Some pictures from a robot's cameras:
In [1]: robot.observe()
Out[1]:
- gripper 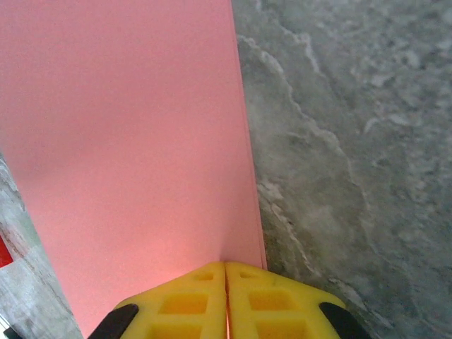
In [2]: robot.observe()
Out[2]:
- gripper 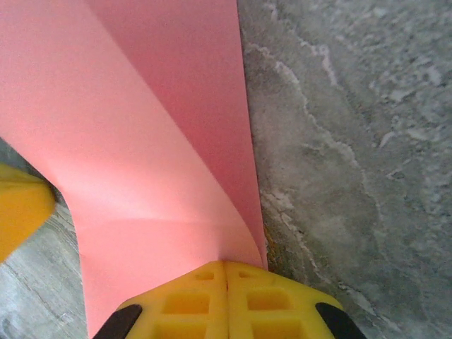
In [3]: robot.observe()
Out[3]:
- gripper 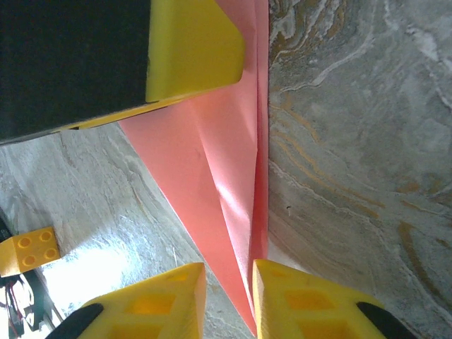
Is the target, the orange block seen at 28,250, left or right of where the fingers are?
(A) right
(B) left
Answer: B
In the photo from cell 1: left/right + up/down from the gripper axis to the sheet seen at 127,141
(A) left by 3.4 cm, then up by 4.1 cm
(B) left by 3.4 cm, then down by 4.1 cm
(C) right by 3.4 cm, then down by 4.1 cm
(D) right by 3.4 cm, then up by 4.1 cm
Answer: A
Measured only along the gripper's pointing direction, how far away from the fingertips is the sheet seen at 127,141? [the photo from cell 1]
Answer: 1.7 cm
